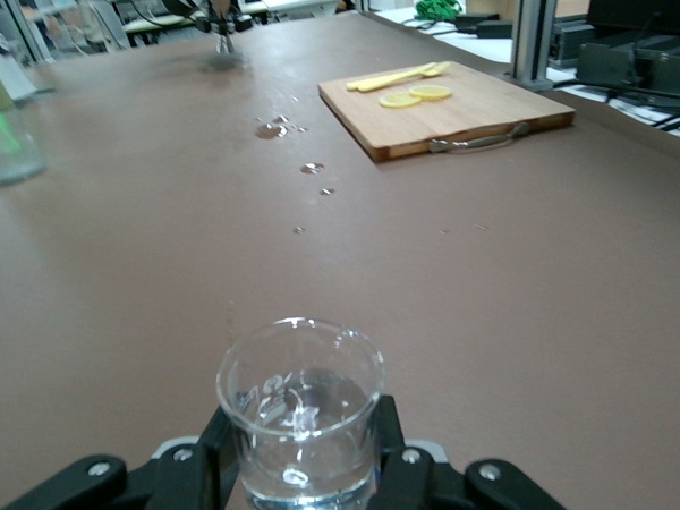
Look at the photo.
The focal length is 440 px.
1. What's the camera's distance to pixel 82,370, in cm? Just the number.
26.7
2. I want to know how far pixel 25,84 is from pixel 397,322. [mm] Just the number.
1134
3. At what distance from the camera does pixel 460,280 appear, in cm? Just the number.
29.5
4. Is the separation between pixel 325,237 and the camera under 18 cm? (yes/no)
no
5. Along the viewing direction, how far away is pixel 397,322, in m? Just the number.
0.269
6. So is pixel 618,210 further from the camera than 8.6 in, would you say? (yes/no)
yes
